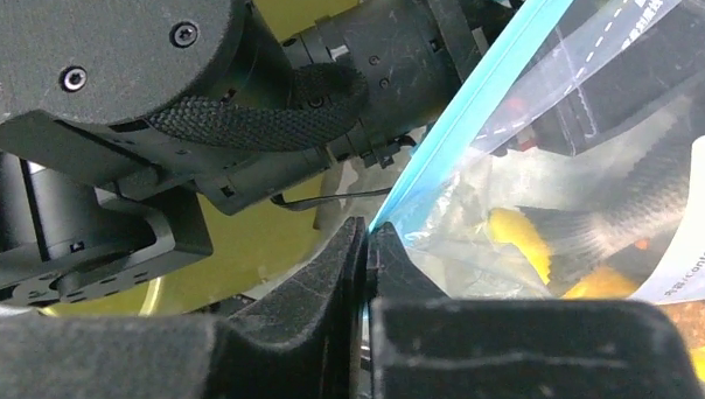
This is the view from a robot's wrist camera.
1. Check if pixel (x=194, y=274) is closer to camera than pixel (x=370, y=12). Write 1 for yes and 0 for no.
0
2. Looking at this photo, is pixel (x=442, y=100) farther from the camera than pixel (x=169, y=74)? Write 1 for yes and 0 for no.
1
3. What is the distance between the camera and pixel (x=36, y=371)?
approx. 34 millimeters
